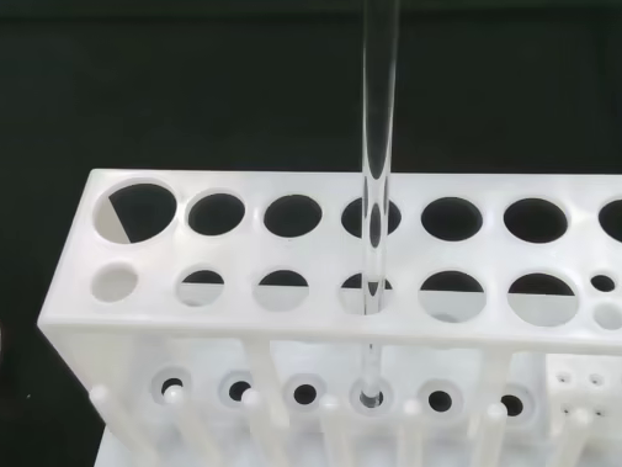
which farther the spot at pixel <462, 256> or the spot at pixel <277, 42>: spot at pixel <277, 42>
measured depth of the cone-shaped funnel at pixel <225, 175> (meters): Not in the image.
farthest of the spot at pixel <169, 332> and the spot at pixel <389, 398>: spot at pixel <389, 398>
